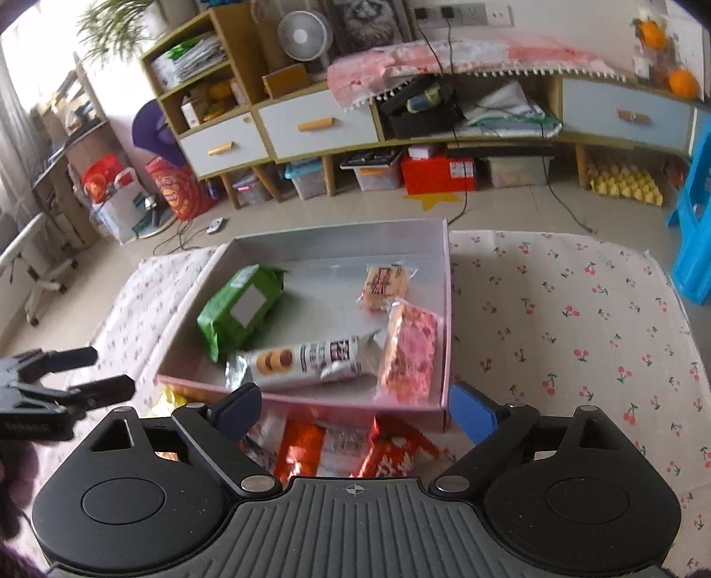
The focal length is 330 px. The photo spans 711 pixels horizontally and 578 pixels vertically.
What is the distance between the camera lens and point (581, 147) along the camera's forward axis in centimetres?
74.9

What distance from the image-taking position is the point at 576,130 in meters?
0.693

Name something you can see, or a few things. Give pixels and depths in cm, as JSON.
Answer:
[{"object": "tiled floor", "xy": [510, 208], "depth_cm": 87.0}, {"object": "pink speckled bar", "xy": [409, 351], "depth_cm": 23.8}]

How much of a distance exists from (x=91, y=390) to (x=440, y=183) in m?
1.025

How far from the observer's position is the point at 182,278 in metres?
0.448

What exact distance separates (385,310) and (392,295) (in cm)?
2.1

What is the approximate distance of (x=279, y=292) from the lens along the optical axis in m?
0.335

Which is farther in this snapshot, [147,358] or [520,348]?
[147,358]

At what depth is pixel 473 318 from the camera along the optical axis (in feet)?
0.930

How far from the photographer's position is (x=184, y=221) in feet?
4.654

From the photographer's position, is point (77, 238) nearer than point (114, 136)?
No

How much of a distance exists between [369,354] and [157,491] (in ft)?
0.697

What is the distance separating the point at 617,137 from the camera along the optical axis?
64.6 cm

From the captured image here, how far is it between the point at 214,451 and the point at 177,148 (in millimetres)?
1479

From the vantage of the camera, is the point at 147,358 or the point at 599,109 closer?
the point at 147,358

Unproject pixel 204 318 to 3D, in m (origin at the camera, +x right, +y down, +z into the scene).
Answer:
(-0.147, 0.011, 0.298)

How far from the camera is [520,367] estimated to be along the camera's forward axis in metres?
0.239

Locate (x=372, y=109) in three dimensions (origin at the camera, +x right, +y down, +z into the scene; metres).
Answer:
(0.047, -0.574, 0.843)
